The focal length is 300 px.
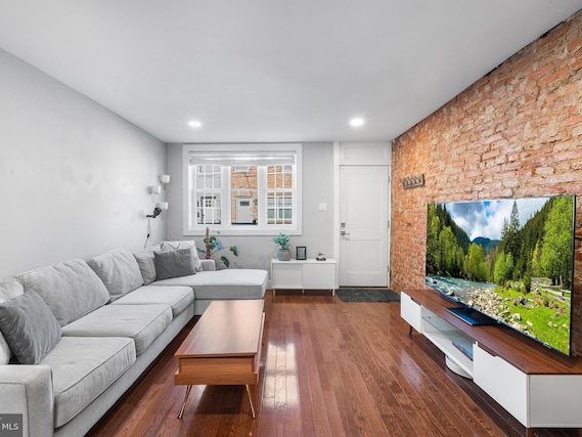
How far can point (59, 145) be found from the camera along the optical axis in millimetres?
2667

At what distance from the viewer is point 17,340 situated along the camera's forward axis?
161 centimetres

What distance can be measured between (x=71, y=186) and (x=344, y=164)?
3811 millimetres

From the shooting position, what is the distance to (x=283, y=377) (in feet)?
7.79

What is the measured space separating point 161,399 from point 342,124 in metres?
3.56

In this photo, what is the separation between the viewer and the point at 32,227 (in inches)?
94.1

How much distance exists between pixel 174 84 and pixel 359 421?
3010mm

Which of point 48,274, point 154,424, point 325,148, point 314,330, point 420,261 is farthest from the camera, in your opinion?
point 325,148

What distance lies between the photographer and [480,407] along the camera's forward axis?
2.07m

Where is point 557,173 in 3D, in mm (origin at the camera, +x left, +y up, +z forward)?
(-1691, 286, 1995)

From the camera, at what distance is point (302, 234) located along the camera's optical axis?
202 inches

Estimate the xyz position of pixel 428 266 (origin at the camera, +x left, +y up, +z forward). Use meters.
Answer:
(-1.44, -0.51, 3.26)

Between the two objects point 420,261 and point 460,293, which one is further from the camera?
point 420,261

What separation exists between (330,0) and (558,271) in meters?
1.94

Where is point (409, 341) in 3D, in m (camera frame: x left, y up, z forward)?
(-1.19, -1.24, 3.11)

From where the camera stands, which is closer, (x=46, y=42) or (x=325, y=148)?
(x=46, y=42)

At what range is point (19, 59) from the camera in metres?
2.26

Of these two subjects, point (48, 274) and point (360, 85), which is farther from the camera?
point (360, 85)

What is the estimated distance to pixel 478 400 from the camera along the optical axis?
2.15 m

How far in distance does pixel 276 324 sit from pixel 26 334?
233cm

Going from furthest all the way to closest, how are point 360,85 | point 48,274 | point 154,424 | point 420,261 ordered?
point 420,261, point 360,85, point 48,274, point 154,424

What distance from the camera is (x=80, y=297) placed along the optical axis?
2.41 metres

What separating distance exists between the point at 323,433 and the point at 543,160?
225 centimetres
